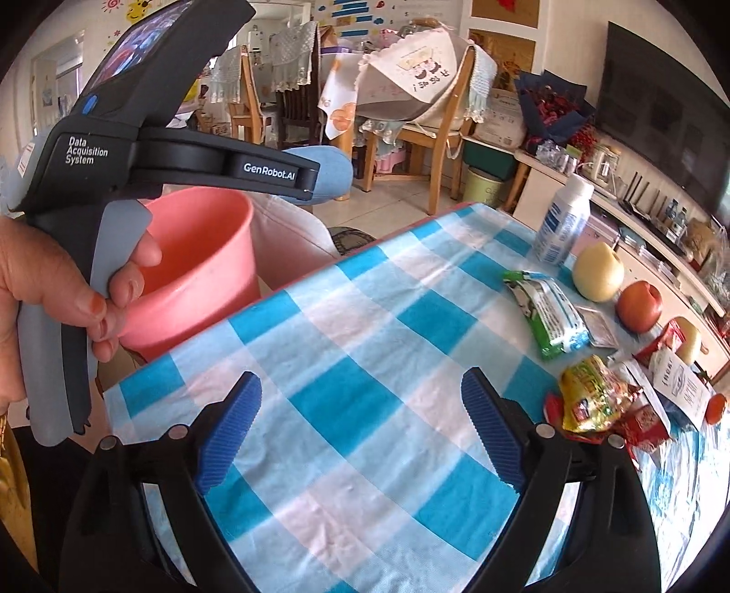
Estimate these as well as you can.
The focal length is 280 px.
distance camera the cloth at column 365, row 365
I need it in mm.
202 mm
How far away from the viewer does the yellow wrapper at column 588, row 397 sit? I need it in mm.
142 mm
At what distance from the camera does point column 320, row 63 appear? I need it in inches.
36.3 in
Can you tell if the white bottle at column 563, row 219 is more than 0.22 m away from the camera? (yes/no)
Yes
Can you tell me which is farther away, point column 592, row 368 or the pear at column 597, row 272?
The pear at column 597, row 272
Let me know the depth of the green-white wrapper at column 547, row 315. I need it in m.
0.230 m
